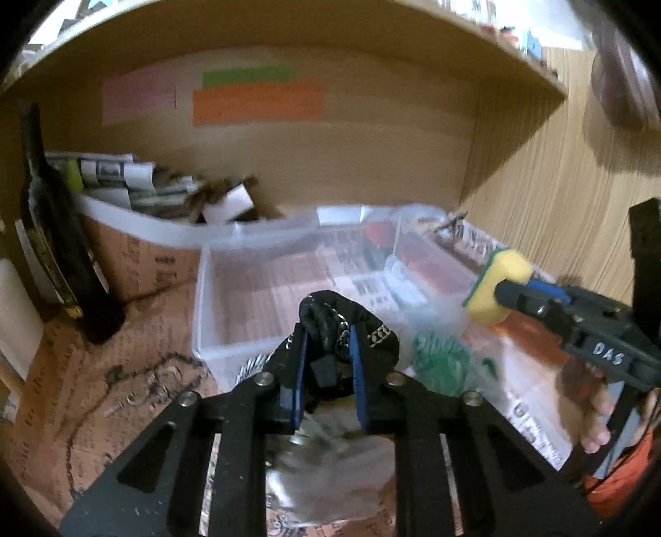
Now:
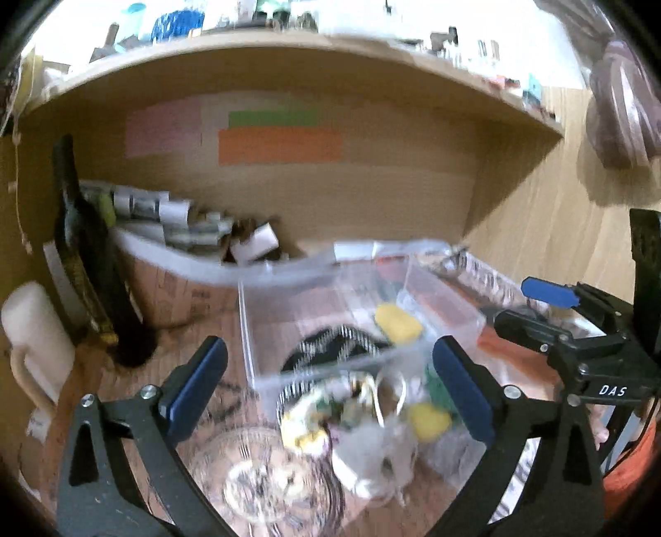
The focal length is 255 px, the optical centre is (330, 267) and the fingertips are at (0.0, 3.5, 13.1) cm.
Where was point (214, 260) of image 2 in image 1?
[180, 223]
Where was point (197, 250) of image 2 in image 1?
[165, 215]
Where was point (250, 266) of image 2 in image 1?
[219, 228]
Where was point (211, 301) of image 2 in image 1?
[177, 267]
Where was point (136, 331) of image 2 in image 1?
[100, 303]
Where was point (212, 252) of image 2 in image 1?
[182, 216]
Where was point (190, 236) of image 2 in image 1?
[156, 198]
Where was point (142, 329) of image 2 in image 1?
[110, 301]
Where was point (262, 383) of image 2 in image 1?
[217, 353]
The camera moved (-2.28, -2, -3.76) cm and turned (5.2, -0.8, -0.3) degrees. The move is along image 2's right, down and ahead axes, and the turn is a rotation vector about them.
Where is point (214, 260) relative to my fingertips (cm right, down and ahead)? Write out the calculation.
Same point in image 1: (180, 223)
Lens distortion: too large to triangulate
Estimated depth ≈ 32.6 cm
Right of the camera ≈ -16.0 cm
Down from the camera ≈ -1.0 cm
From the fingertips = (right, down, depth) - fingertips = (-16.0, -1.0, 32.6) - (0.0, 3.5, 13.1) = (-16.0, -4.5, 19.5) cm
Would the fingertips close on that exact spot? no
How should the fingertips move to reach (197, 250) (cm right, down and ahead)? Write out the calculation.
Same point in image 1: (165, 215)
Lens distortion: too large to triangulate
Estimated depth ≈ 30.1 cm
Right of the camera ≈ -17.3 cm
Down from the camera ≈ -2.2 cm
From the fingertips = (right, down, depth) - fingertips = (-17.3, -2.2, 30.1) - (0.0, 3.5, 13.1) = (-17.3, -5.7, 17.0) cm
Would the fingertips close on that exact spot? no
